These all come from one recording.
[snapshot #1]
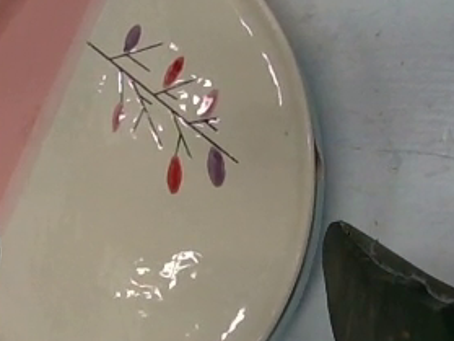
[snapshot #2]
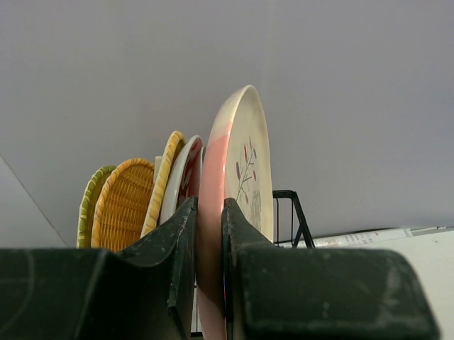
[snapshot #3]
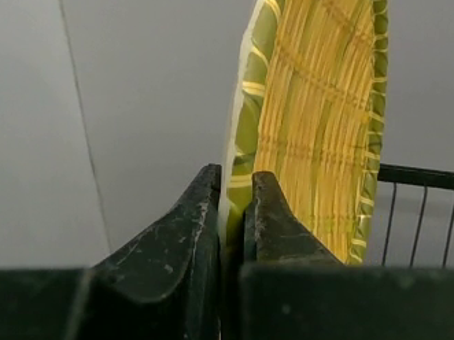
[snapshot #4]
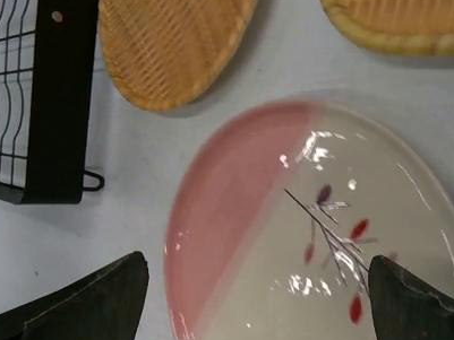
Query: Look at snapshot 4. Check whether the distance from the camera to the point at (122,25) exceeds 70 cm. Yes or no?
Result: no
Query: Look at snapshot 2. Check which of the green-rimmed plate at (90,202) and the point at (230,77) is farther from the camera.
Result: point at (230,77)
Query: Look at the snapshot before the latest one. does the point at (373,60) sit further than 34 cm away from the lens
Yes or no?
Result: no
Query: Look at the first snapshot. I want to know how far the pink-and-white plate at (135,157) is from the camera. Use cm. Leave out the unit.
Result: 26.5
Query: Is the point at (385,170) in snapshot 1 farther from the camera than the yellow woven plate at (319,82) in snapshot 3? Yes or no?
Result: yes
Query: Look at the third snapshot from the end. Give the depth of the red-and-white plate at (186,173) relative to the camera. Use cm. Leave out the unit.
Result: 24.8
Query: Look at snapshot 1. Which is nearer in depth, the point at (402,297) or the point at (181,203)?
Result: point at (402,297)
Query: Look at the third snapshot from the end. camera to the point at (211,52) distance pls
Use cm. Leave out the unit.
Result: 34.5
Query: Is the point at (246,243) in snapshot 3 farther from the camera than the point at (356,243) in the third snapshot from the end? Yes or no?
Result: no
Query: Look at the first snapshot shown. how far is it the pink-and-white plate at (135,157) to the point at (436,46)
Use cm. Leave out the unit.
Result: 12.3
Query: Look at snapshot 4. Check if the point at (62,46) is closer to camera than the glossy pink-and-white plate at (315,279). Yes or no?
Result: no
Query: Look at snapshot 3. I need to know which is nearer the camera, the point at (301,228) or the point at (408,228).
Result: point at (301,228)
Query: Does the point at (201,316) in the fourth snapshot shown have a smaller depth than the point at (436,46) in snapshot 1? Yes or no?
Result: no
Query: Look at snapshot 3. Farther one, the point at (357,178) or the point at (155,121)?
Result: point at (155,121)
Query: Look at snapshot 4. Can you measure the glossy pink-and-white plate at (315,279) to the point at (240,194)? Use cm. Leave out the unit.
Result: 7.1
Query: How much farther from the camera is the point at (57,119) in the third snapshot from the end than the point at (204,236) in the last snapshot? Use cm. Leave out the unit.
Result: 7.9
